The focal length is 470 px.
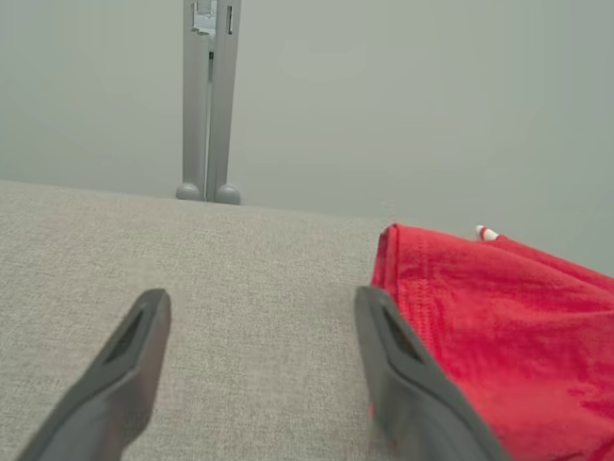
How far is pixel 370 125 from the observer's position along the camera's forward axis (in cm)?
74.5

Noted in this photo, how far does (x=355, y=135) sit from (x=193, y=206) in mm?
384

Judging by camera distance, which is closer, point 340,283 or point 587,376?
point 587,376

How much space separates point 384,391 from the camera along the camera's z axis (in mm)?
84

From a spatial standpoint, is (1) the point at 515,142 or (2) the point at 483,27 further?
(1) the point at 515,142

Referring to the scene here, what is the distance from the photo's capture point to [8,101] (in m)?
0.659

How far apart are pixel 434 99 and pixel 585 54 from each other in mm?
215

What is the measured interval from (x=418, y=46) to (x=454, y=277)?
0.517 m

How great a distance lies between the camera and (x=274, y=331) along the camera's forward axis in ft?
0.937

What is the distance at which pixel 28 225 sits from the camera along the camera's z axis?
0.343m

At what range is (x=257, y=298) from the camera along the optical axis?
31.0cm

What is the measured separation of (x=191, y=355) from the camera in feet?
0.832

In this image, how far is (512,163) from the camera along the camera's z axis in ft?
2.615

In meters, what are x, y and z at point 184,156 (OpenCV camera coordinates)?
(-0.197, -0.120, 0.734)

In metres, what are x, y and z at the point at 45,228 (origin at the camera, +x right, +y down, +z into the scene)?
(-0.207, -0.002, 0.345)

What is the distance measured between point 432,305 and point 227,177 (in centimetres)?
55.1

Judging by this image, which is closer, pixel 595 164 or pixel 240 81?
pixel 240 81

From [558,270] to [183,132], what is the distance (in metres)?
0.577

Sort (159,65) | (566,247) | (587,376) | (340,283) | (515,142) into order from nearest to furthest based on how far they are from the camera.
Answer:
(587,376)
(340,283)
(159,65)
(515,142)
(566,247)

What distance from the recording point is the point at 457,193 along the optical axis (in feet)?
2.674

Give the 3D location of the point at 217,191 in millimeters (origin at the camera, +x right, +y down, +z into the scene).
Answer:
(-151, -65, 772)

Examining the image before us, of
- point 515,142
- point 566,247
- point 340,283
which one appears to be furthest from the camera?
point 566,247

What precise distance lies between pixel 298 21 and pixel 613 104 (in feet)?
1.615
